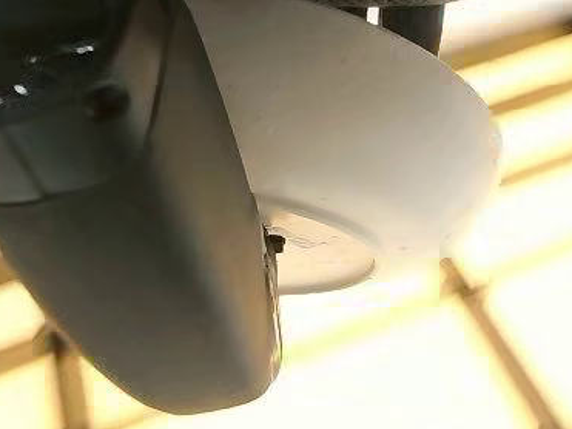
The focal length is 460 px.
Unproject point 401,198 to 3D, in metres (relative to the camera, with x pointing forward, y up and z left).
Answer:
(0.113, 0.004, -0.028)

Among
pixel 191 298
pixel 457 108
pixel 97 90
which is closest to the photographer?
pixel 97 90

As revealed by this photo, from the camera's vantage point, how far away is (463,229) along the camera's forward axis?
12.7 cm

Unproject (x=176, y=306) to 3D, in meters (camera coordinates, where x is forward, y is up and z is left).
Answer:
(0.074, -0.014, 0.017)

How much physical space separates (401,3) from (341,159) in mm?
34

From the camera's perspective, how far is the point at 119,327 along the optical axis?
0.245 ft

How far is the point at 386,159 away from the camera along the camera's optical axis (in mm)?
104

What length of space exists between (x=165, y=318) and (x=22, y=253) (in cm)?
2.4

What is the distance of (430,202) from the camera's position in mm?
117

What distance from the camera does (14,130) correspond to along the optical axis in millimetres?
47

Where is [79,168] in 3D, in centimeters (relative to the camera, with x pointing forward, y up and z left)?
(5.1, 0.5, 2.3)

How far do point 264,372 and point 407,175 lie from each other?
55mm

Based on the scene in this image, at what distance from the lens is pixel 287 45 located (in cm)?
8.8

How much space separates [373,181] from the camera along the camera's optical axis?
0.108 meters

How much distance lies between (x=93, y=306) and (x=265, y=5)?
5.9 cm

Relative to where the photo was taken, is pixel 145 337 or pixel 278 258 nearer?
pixel 145 337

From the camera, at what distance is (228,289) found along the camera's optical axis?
0.077 meters

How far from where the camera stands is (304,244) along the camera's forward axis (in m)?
0.124

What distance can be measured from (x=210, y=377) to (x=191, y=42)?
0.061 meters

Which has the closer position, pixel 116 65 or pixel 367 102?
pixel 116 65

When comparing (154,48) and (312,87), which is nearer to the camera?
(154,48)

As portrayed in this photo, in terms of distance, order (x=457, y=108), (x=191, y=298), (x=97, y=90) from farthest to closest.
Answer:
(x=457, y=108), (x=191, y=298), (x=97, y=90)

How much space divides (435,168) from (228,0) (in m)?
0.062
